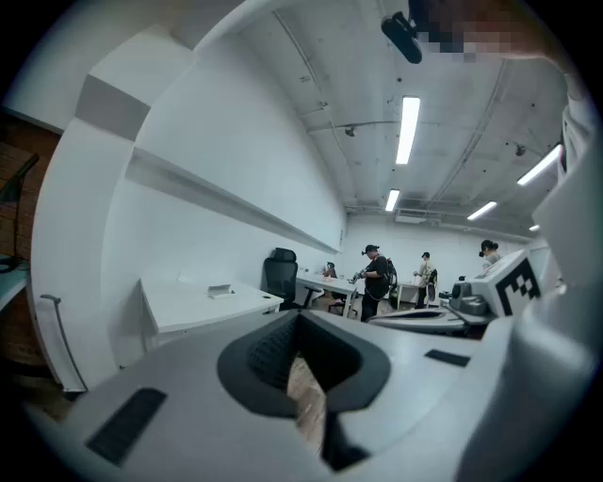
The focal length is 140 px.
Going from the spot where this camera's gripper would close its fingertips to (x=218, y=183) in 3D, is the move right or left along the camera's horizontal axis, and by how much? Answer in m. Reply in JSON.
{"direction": "left", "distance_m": 0.594}

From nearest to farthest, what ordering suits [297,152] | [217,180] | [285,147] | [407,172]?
[217,180] < [285,147] < [297,152] < [407,172]

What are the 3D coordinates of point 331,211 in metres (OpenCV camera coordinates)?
(0.702, -0.690, 3.256)

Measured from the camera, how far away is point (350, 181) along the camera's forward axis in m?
3.171

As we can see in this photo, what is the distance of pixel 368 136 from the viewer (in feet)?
6.521

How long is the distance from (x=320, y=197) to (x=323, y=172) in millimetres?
535

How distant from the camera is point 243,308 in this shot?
687 mm

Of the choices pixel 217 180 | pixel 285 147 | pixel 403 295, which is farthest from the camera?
pixel 403 295

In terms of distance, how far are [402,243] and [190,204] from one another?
18.022ft

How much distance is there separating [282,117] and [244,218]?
129.6 cm

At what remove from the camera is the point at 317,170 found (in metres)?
2.355

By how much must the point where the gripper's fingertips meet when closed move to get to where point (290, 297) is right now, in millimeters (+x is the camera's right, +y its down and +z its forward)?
(-144, 676, 1646)

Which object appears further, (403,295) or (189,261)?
(403,295)

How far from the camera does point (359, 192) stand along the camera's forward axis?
12.594 ft

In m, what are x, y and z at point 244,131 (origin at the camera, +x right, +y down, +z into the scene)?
(-0.479, -0.926, 0.979)

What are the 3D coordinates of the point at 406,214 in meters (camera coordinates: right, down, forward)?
(3.382, -0.853, 3.923)

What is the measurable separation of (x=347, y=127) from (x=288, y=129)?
2.796 ft

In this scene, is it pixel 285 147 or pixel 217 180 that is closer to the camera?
pixel 217 180

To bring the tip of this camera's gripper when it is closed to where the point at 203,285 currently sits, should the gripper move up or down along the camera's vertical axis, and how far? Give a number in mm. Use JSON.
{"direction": "down", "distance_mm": 270}

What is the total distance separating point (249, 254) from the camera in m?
1.427

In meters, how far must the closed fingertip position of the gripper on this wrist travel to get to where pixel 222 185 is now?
1.089

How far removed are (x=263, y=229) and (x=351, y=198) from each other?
10.722ft

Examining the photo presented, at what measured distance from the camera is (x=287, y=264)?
6.074 ft

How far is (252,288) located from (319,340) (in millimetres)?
1172

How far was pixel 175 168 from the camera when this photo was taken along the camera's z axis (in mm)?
637

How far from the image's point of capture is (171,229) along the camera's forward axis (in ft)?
2.497
